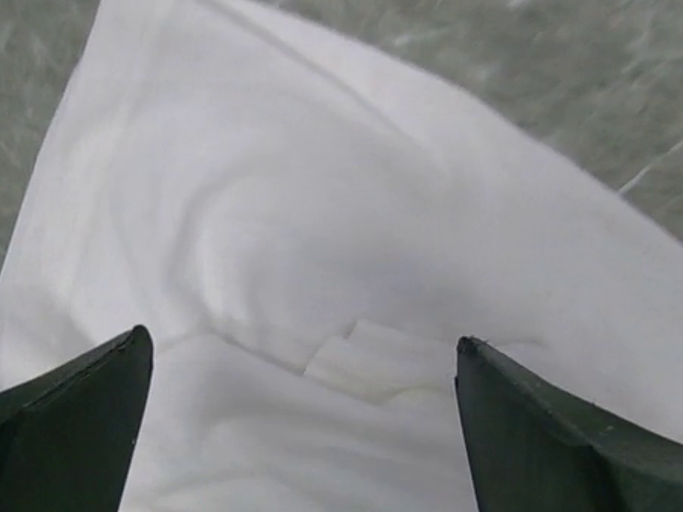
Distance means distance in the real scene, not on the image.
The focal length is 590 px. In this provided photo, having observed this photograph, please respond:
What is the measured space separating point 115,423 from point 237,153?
0.121 metres

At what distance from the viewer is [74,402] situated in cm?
10.4

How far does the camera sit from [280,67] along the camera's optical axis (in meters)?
0.217

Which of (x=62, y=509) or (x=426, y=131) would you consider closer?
(x=62, y=509)

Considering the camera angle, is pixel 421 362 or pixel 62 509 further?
pixel 421 362

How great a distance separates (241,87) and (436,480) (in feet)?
0.548

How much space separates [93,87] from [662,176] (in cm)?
21.2

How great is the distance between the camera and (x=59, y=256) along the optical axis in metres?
0.220

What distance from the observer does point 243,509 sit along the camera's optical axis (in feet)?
0.750

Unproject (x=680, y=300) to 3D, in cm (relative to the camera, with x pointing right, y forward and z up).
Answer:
(12.8, 22.5, -1.7)

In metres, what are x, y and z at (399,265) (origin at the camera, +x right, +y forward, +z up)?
(0.021, 0.223, -0.004)

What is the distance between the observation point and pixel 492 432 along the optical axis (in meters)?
0.117

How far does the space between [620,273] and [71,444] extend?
197 mm

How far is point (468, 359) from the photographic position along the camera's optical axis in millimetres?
138

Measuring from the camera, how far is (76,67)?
21.6 cm

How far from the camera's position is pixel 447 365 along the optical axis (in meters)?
0.226

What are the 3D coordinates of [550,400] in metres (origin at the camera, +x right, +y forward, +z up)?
(0.035, 0.099, -0.024)

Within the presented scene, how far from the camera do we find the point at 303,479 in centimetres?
22.8

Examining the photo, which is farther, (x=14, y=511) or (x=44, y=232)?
(x=44, y=232)

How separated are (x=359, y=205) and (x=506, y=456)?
12.8 cm

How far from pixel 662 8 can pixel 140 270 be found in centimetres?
21.3
